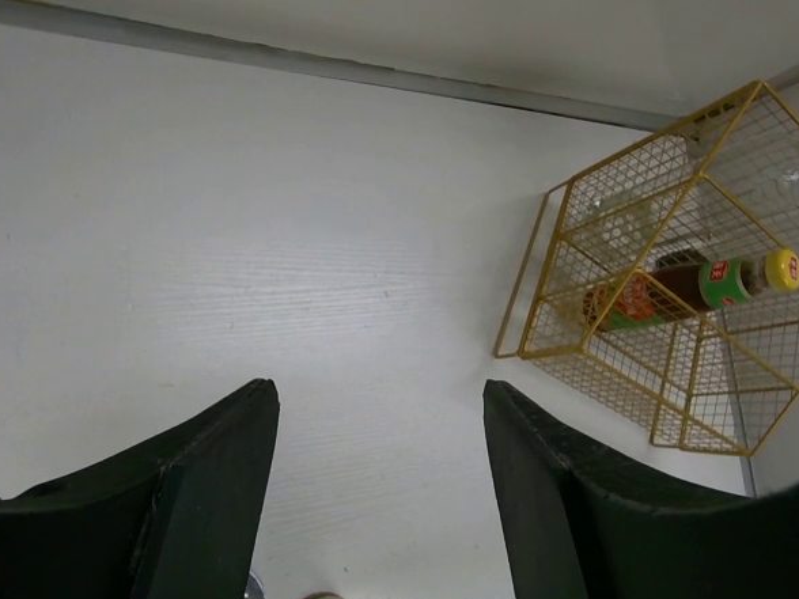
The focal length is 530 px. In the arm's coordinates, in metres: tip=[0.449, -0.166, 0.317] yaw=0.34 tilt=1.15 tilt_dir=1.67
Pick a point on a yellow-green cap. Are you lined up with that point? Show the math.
Yellow-green cap: at (784, 272)
Going straight down, the gripper lands at: (215, 423)
Offset right in the picture: about 0.376 m
Offset up in the picture: about 0.111 m
Picture right, in the arm's axes = (cos(yaw), sin(yaw)) = (cos(0.34), sin(0.34)) = (0.943, 0.333)
Picture up, in the arm's axes = (-sin(yaw), cos(yaw)) = (-0.333, 0.943)
Move = offset right * picture right + offset up * picture up = 0.376 * (0.943, 0.333) + 0.111 * (-0.333, 0.943) = (0.318, 0.230) m
New position = tip + move = (0.449, -0.166) + (0.318, 0.230) = (0.767, 0.064) m
Length of the move = sqrt(0.318^2 + 0.230^2) = 0.392 m
Lined up (within 0.02 m)? 0.392 >= 0.02, so no
